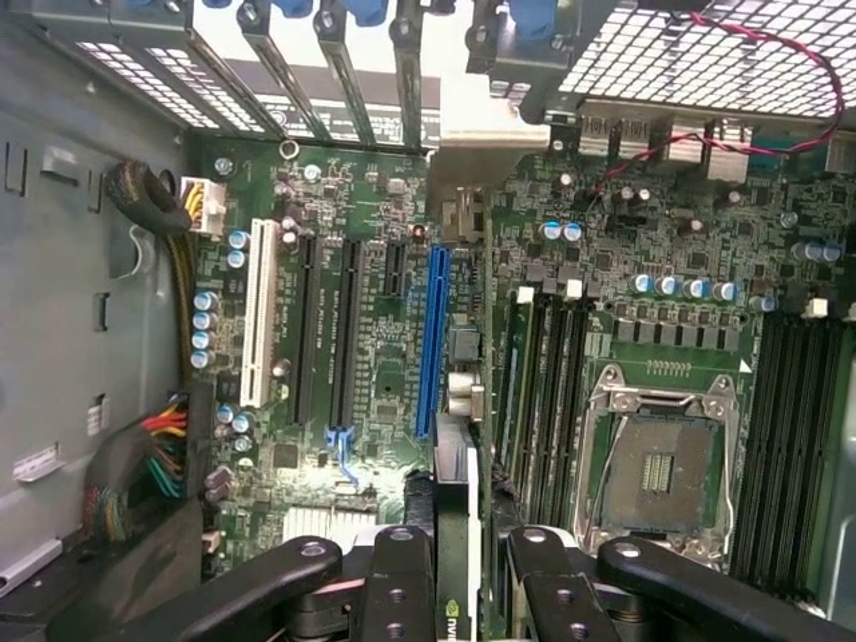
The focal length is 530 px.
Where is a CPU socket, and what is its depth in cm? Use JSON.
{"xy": [656, 464], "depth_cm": 25.8}
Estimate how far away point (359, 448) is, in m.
0.256
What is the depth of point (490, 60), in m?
0.142
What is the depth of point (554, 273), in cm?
25.1
